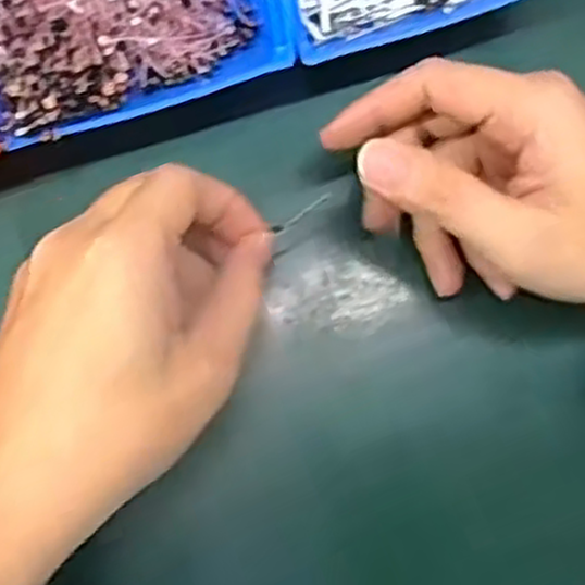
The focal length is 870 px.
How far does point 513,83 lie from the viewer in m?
0.30

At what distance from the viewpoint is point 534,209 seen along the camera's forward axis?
0.30 metres

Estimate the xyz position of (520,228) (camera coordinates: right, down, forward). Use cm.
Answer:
(7.9, -2.3, 30.3)

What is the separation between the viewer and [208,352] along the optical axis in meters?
0.29

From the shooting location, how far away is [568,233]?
0.30 meters

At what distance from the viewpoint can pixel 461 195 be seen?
0.30 metres

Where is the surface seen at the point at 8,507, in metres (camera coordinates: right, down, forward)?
(-0.083, 0.061, 0.259)

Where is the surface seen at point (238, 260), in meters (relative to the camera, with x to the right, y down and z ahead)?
(-0.019, -0.013, 0.313)

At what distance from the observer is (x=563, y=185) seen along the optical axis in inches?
11.82

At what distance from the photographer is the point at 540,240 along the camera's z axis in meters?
0.30

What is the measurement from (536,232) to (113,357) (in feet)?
0.49

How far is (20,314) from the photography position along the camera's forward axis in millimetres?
279

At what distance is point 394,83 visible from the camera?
314 millimetres
